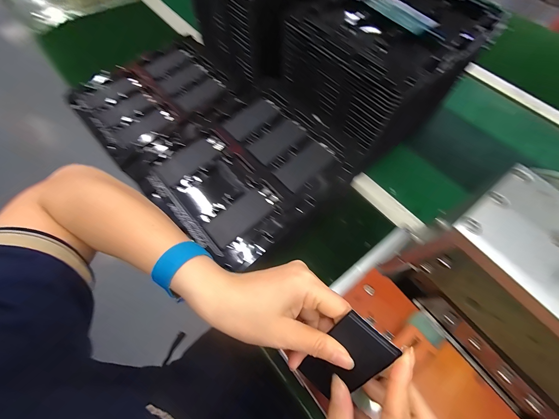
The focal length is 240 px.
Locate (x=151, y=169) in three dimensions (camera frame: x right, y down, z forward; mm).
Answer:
(-182, -57, 333)

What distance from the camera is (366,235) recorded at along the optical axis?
40.7 centimetres

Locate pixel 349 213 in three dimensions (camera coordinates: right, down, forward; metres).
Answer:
(0.122, 0.007, 0.412)

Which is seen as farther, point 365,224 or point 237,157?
point 365,224

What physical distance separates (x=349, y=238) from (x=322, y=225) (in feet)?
0.170

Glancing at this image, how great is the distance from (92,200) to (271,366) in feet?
0.964

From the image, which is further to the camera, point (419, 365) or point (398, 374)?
point (419, 365)

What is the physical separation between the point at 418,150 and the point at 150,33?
36.50 inches

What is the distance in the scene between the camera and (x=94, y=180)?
0.230m

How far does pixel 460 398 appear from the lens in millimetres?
221

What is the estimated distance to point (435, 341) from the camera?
240 mm

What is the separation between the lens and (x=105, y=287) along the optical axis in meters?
0.349

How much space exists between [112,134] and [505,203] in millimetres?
509

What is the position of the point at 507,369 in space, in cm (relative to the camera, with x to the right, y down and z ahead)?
(19.7, 13.8, 20.3)

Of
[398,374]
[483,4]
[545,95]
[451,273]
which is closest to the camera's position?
[398,374]

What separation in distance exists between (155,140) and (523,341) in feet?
1.622

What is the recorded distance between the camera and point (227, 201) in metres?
0.313

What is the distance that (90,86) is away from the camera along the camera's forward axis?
44.8 cm

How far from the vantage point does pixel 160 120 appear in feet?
1.382

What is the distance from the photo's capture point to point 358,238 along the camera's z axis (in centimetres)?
40.9

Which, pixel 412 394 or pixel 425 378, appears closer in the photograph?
pixel 412 394

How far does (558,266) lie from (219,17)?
0.571 metres

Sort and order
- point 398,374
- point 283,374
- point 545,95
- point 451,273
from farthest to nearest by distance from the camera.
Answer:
1. point 545,95
2. point 283,374
3. point 451,273
4. point 398,374
